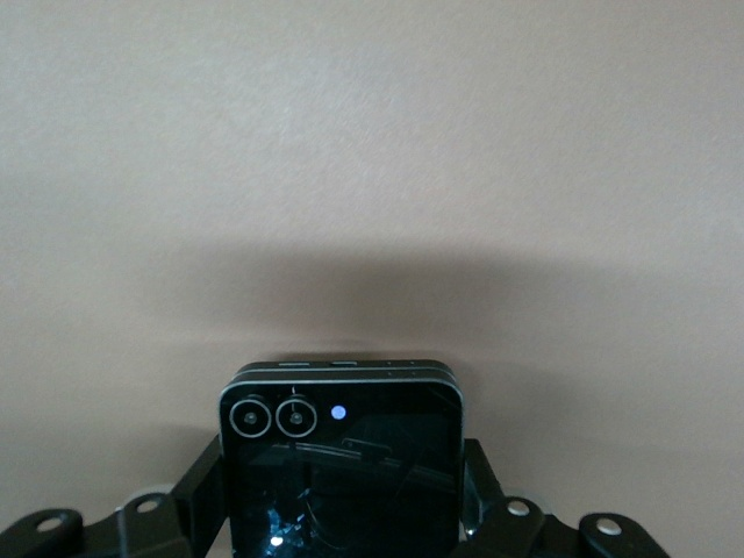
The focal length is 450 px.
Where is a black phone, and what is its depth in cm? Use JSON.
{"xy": [342, 450], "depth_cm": 13.1}
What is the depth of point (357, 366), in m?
0.14
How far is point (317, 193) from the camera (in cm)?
16.0
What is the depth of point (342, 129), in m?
0.16
